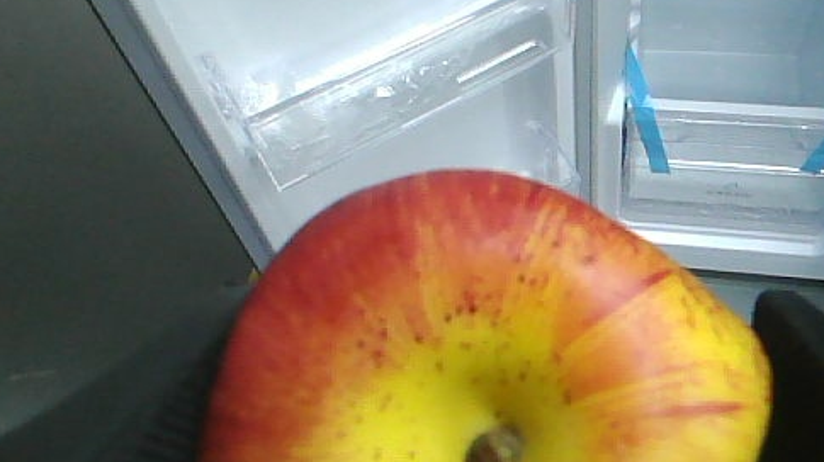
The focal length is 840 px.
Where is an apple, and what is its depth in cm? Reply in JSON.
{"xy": [473, 377], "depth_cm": 9.1}
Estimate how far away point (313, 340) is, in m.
0.092
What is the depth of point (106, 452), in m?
0.075
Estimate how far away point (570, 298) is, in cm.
9.3
